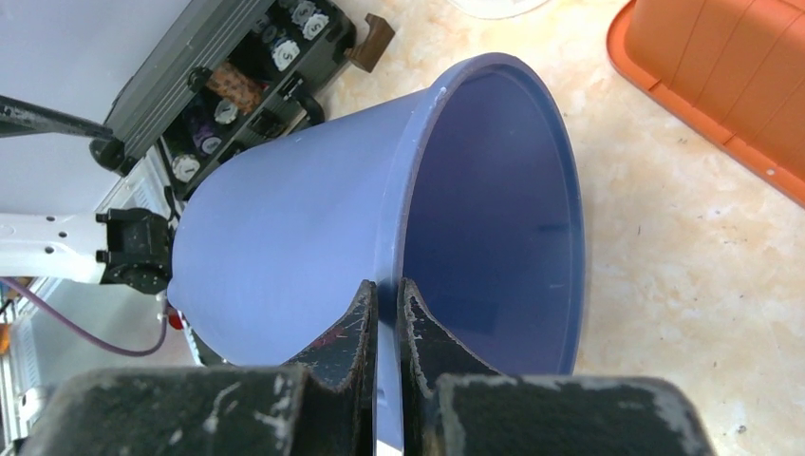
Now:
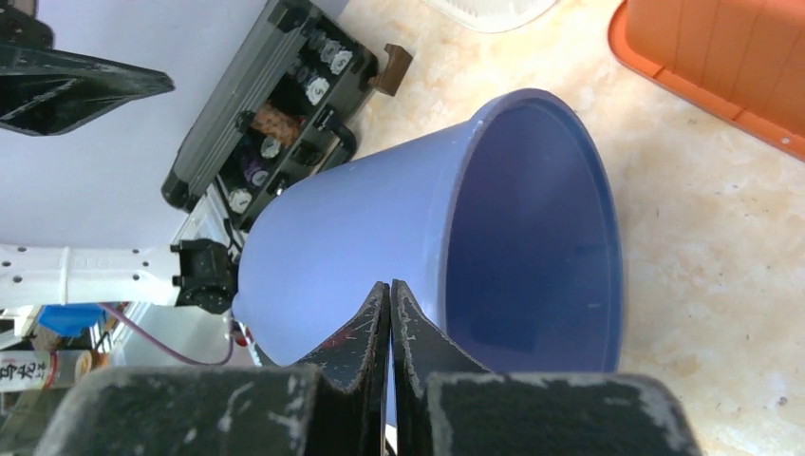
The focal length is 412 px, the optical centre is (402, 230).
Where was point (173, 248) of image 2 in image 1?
[99, 217]
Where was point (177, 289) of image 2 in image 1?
[102, 265]
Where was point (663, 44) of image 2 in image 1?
[665, 56]
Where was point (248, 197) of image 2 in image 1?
[195, 164]
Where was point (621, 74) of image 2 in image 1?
[615, 82]
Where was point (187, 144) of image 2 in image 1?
[126, 97]
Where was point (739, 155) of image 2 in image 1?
[724, 181]
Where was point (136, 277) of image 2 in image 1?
[49, 250]
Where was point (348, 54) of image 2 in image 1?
[324, 19]
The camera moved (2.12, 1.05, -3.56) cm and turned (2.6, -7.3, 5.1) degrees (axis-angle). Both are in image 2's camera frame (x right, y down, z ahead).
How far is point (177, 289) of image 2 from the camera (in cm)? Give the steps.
Same point in image 1: (102, 265)
Lens distortion: small
Without the rotation = (102, 265) rotated by (-2.6, 7.3, -5.1) degrees = (179, 303)
Disparity in y = 303 - 289 = 14 px
Pixels from centre = 303 - 230 = 73 px
Depth = (focal length × move down - pixels from centre × move ahead) / disparity = (412 × 1.05 - 73 × (-3.56)) / 14 = (432.6 - (-259.88)) / 14 = 692.48 / 14 = 49.5 cm
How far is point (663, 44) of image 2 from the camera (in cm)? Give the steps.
Same point in image 1: (665, 56)
Lens distortion: small
Without the rotation = (665, 56) rotated by (-2.6, 7.3, -5.1) degrees = (722, 36)
Disparity in x = 722 - 663 = 59 px
Pixels from centre = 722 - 402 = 320 px
Depth = (focal length × move right - pixels from centre × move ahead) / disparity = (412 × 2.12 - 320 × (-3.56)) / 59 = (873.44 - (-1139.2)) / 59 = 2012.64 / 59 = 34.1 cm
